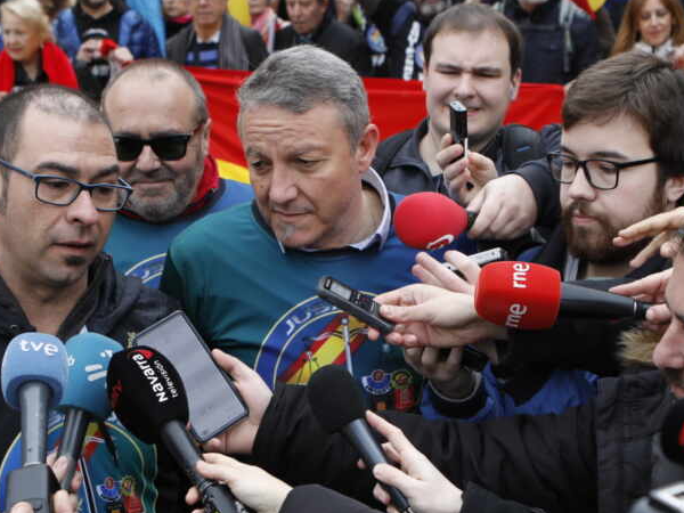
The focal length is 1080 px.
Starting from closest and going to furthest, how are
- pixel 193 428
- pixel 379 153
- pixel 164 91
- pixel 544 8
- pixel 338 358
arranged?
pixel 193 428
pixel 338 358
pixel 164 91
pixel 379 153
pixel 544 8

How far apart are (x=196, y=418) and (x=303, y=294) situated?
2.56ft

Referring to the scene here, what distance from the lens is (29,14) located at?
21.7 ft

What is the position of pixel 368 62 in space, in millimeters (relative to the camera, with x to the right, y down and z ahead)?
(197, -1401, 7877)

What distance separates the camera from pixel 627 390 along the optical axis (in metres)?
2.09

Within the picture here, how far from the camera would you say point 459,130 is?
3.26m

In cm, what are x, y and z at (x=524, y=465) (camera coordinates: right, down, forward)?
(37, 42, 214)

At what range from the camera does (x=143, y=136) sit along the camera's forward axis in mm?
3260

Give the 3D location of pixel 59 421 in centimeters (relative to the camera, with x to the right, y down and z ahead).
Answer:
(-52, 30, 198)

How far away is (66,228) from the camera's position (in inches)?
96.3

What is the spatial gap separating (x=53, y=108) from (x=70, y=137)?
95 mm

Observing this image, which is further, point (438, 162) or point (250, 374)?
point (438, 162)

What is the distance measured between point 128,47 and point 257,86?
594 centimetres

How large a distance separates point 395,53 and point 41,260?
224 inches

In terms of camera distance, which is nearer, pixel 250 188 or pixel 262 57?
pixel 250 188

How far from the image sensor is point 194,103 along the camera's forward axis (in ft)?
11.1

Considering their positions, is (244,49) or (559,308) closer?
(559,308)

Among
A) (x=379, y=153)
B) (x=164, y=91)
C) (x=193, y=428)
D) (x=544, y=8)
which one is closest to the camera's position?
(x=193, y=428)

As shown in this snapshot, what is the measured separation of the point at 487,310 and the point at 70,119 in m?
1.12

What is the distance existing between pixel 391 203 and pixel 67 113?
86 centimetres

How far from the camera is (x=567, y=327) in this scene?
2.35m

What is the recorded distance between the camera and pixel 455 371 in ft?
7.90

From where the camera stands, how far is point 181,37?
7447 millimetres
